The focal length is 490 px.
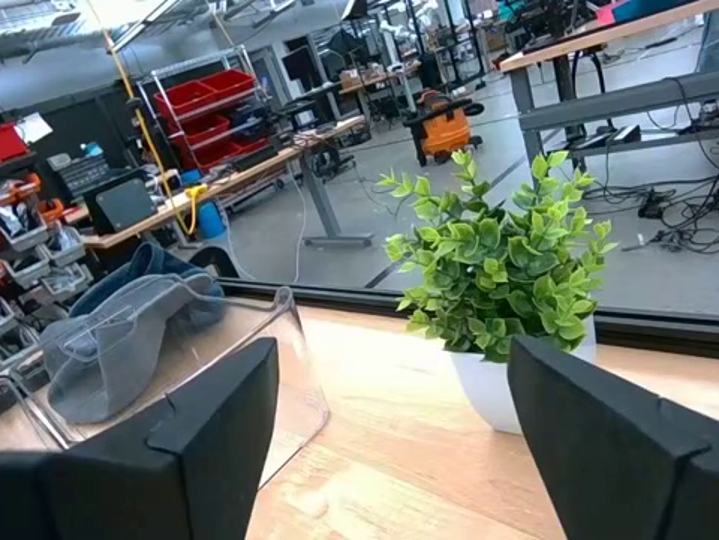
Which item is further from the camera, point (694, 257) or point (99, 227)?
point (99, 227)

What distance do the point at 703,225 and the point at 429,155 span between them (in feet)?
8.353

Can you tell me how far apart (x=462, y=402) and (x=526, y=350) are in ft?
0.842

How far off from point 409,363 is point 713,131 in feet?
7.273

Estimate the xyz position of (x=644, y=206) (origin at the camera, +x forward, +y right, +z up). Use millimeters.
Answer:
(2323, 1361, 304)

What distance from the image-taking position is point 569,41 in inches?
81.96

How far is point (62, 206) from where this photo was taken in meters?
2.148

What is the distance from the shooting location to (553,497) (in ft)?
0.286

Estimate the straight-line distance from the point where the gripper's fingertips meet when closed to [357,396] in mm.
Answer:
289

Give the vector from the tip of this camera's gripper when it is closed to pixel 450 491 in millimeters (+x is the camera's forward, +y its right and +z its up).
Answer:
(166, 45, -107)

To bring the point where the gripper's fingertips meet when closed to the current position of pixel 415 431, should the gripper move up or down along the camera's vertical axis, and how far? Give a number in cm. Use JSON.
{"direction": "down", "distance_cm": 9.1}

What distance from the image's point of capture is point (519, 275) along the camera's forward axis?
0.238 meters

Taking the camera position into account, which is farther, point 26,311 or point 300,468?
point 26,311

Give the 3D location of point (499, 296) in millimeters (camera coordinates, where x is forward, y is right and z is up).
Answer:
(239, 69, -13)

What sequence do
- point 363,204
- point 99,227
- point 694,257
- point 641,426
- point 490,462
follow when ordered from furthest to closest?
point 363,204, point 99,227, point 694,257, point 490,462, point 641,426

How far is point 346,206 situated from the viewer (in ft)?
13.534

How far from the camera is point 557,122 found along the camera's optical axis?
7.733 ft

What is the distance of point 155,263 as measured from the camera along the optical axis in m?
0.663

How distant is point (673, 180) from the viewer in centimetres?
249.5

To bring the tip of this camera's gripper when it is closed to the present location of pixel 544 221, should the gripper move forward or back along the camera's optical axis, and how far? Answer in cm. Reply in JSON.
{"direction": "forward", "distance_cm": 12.2}

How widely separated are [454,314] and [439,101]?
4302 millimetres

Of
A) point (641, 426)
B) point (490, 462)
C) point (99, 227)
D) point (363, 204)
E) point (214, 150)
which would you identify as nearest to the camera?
point (641, 426)

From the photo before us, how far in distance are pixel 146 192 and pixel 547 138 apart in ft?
7.132

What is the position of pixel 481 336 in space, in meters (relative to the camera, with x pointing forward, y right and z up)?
(0.252, 0.063, -0.035)

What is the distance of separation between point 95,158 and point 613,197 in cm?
473.0

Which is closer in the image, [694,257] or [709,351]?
[709,351]

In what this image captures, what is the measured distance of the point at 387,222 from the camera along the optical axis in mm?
3424
